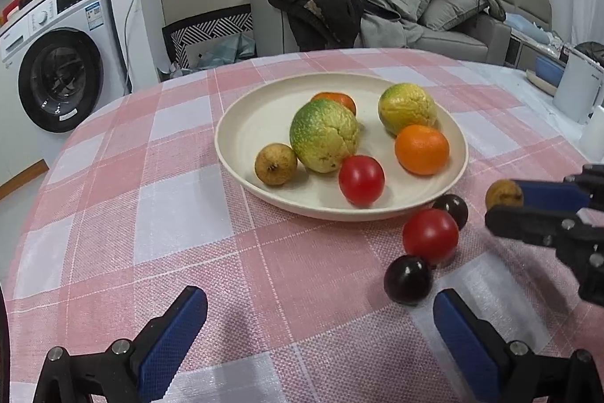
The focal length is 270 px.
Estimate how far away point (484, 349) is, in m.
0.065
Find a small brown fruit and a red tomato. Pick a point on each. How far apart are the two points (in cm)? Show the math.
Small brown fruit: pixel (275, 164), depth: about 16.2 cm
Red tomato: pixel (361, 179), depth: about 15.4 cm
Offset in the image plane: about 5.2 cm
Depth offset = 16.2 - 15.4 = 0.8 cm
Straight-line distance = sqrt(offset in the image plane^2 + depth offset^2) = sqrt(5.2^2 + 0.8^2) = 5.3 cm
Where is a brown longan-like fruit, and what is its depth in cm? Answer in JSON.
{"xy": [503, 194], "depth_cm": 12.3}
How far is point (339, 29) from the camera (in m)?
0.764
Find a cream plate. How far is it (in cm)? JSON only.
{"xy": [248, 119], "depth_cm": 22.5}
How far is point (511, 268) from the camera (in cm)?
14.1
